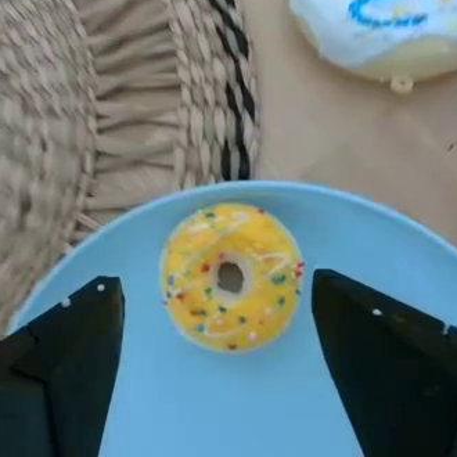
Input: The light blue plate at (207,403) is the target. How far do I shift sideways and vertically to align?
1. 0.00 m left and 0.06 m up
2. 0.00 m left and 0.06 m down
Output: 2.
Input: How far in front of the end effector tip, along its axis, is the yellow donut at (231,244) (m)? No need to be exact.
Output: 0.03 m
Input: Measured only along the gripper's pointing direction, how far away from the fingertips is the light blue plate at (207,403) (m)? No need to be exact.
Output: 0.02 m
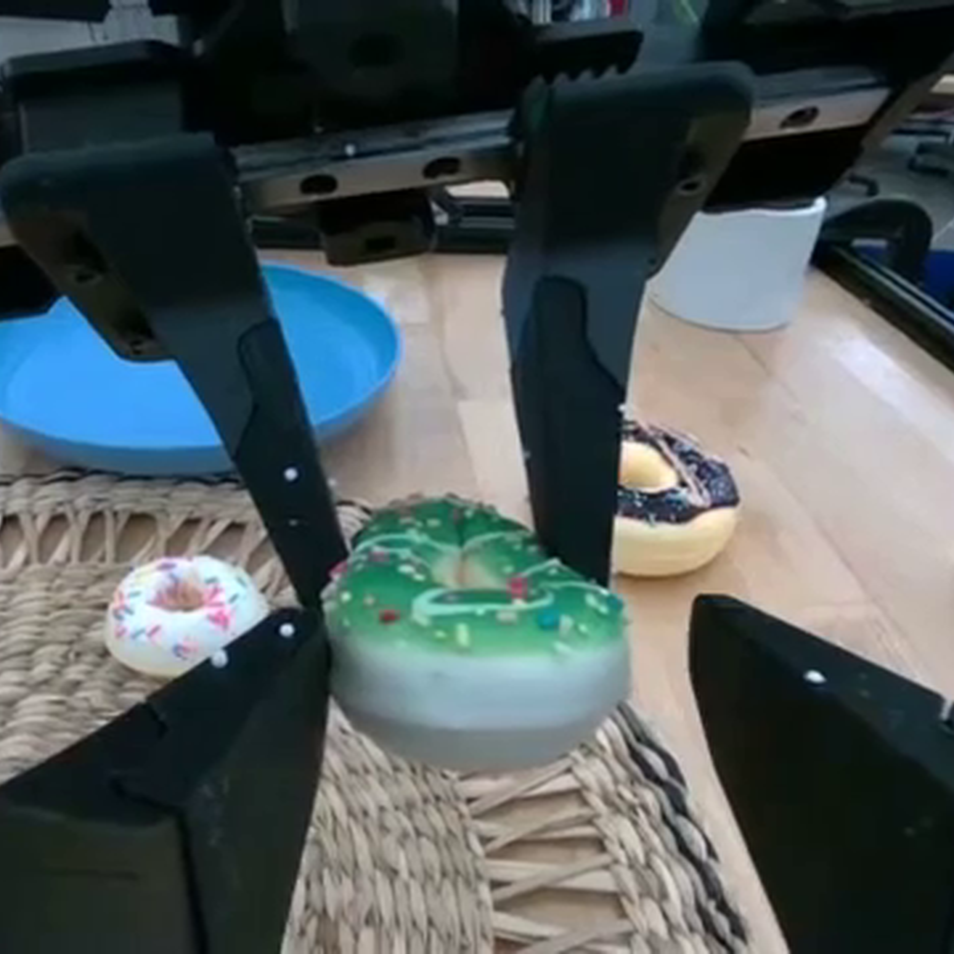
Input: How far in front of the end effector tip, along its axis, is the light blue plate at (104,412)?
1. 0.28 m
2. 0.55 m
Output: 1.
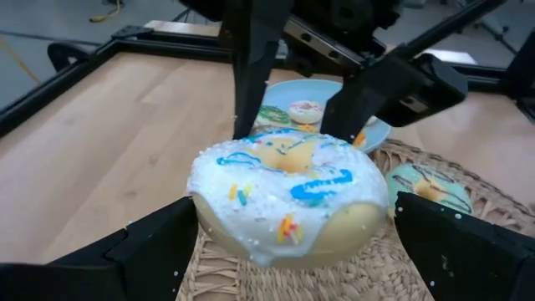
Input: How far in front of the end effector tip, along its axis, is the teal-iced donut at (411,178)?
1. 0.15 m
2. 0.10 m
3. 0.07 m
Output: 1.
